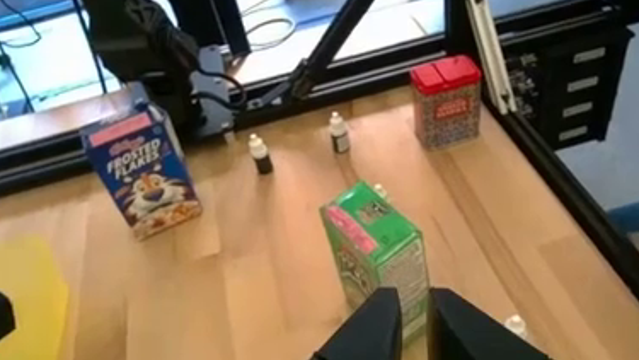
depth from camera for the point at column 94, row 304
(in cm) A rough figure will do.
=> 53 centimeters
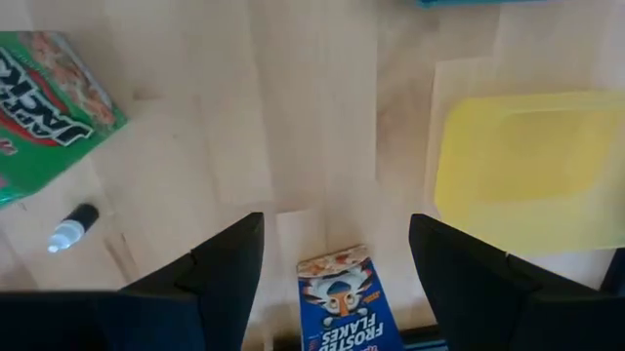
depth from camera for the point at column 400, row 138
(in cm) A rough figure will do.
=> 28 centimeters
